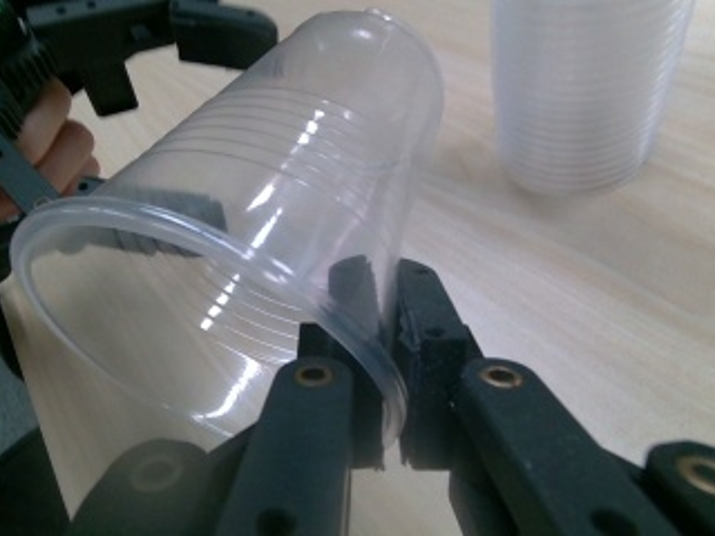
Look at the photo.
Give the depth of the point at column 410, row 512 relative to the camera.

Depth: 167 mm.

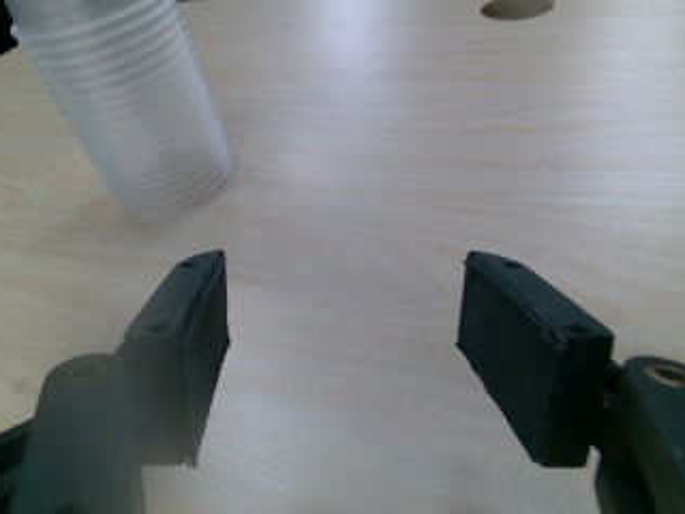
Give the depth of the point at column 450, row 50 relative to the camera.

Depth: 318 mm.

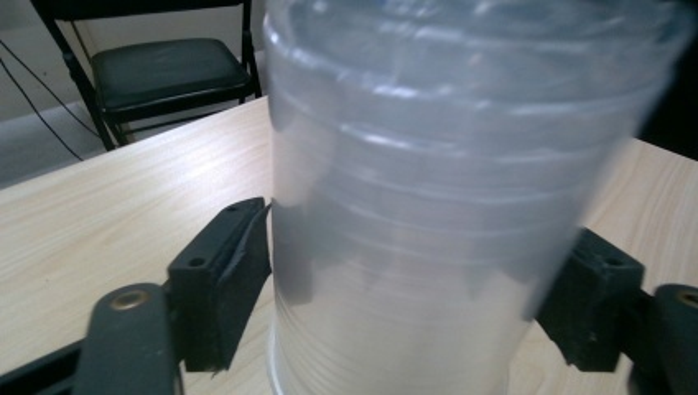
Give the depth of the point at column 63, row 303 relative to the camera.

Depth: 212 mm.

